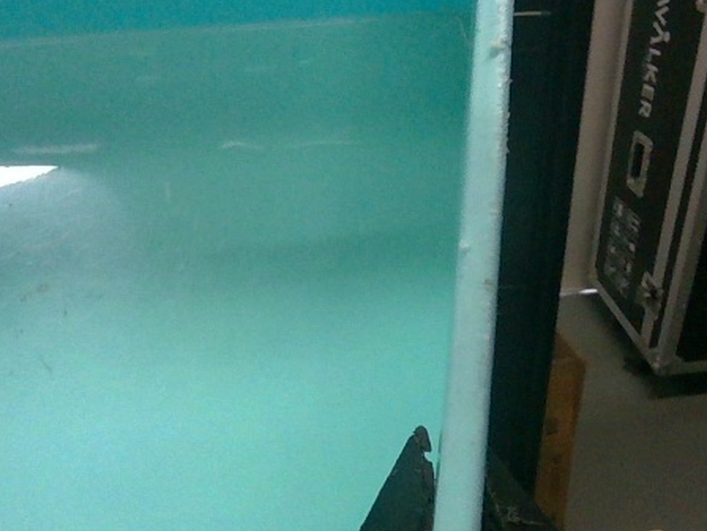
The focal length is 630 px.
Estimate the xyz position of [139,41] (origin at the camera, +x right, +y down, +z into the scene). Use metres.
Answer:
(-0.064, -0.067, 0.200)

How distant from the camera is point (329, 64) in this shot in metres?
0.186

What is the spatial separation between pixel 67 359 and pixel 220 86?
8.9 centimetres

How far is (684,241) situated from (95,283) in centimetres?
152.1

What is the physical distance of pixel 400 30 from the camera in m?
0.184

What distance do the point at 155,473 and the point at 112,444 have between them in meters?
0.015

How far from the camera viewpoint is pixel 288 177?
18.0 cm

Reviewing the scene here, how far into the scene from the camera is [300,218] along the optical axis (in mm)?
176

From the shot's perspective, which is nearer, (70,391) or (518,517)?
(518,517)

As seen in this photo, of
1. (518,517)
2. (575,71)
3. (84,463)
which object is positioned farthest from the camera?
(575,71)

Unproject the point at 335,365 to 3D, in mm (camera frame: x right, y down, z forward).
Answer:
(-5, 26, 162)

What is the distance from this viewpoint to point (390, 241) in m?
0.169

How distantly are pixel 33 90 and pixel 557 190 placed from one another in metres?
0.557

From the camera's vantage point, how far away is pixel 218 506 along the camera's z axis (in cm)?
15.1

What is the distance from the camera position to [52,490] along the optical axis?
163 mm

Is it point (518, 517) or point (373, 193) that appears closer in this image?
point (518, 517)

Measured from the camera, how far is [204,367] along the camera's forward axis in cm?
16.8

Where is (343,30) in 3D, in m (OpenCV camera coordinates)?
(-0.003, -0.067, 0.188)

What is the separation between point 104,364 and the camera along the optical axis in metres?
0.174

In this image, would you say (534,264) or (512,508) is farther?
(534,264)

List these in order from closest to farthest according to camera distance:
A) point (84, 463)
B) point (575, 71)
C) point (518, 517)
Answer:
1. point (518, 517)
2. point (84, 463)
3. point (575, 71)

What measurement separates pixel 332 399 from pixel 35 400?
0.267 ft

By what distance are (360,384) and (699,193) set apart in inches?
56.77
